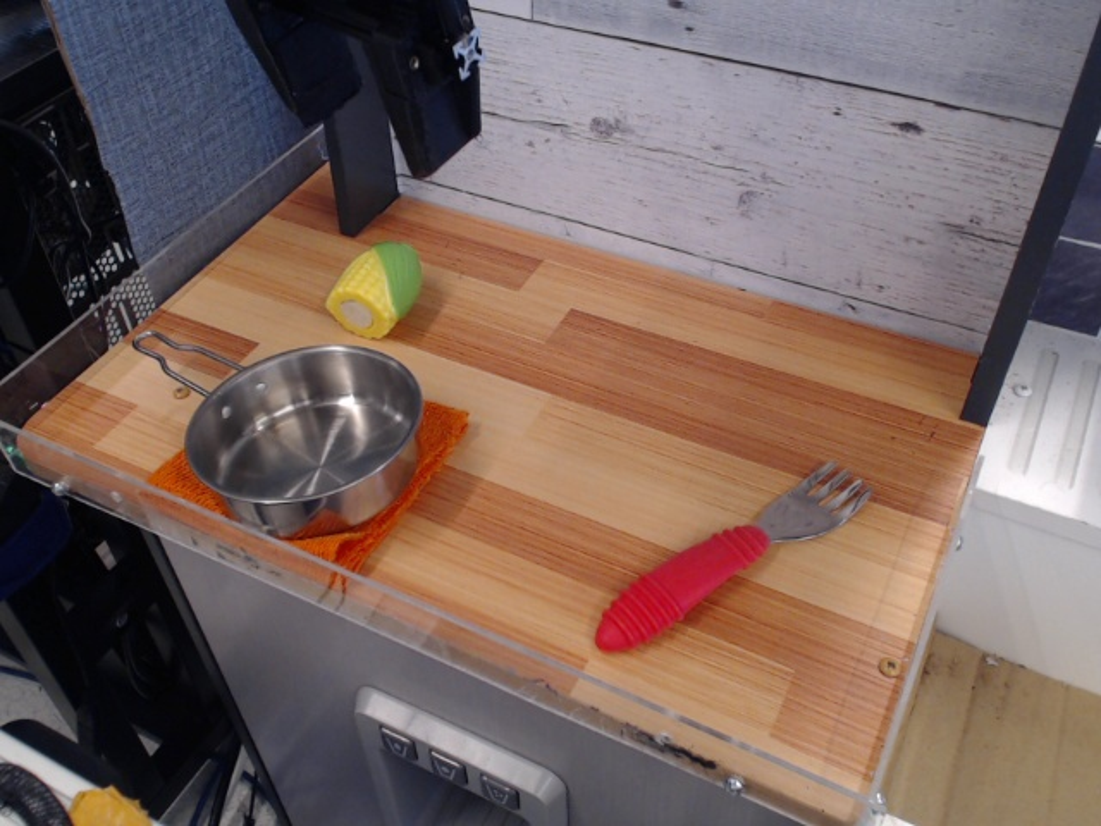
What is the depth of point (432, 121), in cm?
30.3
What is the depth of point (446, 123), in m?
0.308
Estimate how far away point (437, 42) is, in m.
0.272
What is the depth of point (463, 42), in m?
0.271
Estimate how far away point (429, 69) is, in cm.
28.0
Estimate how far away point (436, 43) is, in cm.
27.2
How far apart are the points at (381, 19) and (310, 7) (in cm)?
3.1
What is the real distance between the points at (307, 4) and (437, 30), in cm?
5.4
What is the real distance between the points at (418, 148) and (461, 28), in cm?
3.9
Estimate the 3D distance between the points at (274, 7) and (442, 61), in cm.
7.2
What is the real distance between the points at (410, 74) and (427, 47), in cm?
0.8
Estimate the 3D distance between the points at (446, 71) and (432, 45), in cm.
0.8
